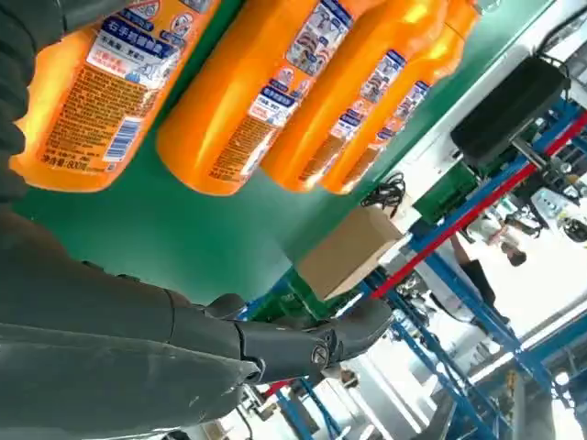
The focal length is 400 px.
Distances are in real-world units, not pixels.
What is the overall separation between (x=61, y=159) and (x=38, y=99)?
35 millimetres

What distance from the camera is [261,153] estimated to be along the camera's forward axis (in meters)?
0.348

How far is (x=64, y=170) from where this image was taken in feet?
0.727

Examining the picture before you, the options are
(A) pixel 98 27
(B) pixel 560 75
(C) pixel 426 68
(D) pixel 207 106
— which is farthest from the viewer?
(B) pixel 560 75

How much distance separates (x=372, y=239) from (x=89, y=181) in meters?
0.749

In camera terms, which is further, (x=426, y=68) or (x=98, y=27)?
(x=426, y=68)

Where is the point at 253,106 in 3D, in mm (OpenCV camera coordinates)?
(-30, -86, 303)

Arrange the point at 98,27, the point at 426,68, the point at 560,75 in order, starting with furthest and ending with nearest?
1. the point at 560,75
2. the point at 426,68
3. the point at 98,27

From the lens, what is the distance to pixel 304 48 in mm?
291

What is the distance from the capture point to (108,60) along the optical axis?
194 millimetres

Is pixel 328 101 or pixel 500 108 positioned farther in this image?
pixel 500 108

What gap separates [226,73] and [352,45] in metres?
0.142

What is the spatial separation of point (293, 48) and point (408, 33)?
0.144 m

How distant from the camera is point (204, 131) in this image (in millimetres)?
305

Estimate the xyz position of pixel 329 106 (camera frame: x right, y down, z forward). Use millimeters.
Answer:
(36, -113, 396)

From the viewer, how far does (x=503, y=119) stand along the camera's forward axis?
954 mm

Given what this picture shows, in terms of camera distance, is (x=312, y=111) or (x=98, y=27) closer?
(x=98, y=27)

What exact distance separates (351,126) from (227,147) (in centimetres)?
16.6

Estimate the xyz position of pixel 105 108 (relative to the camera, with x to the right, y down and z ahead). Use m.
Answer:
(-0.100, -0.059, 0.211)

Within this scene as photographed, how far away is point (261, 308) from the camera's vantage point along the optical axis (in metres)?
3.151

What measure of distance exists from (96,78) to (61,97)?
0.019 m

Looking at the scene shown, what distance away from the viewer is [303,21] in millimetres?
278

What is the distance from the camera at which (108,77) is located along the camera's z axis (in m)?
0.200
